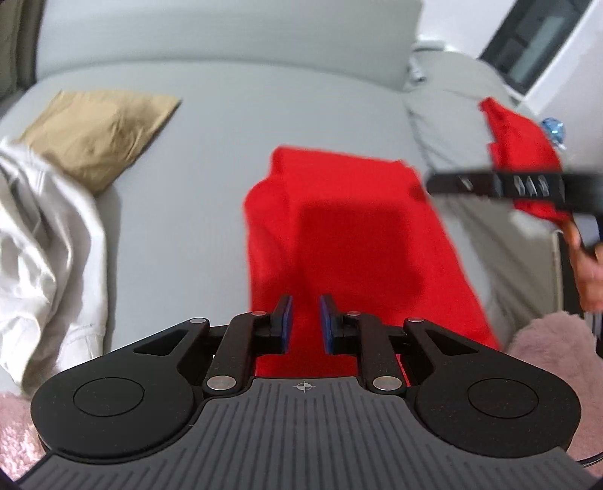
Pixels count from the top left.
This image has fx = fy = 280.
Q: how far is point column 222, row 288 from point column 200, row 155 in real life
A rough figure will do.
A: 16 cm
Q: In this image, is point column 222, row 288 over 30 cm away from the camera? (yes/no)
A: no
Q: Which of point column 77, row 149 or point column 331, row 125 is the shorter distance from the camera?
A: point column 77, row 149
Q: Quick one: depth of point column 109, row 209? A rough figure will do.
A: 22 cm
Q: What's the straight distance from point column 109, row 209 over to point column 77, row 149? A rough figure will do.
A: 7 cm
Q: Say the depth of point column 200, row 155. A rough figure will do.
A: 29 cm
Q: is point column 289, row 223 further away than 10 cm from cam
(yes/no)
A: yes
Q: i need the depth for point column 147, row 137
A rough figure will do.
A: 28 cm
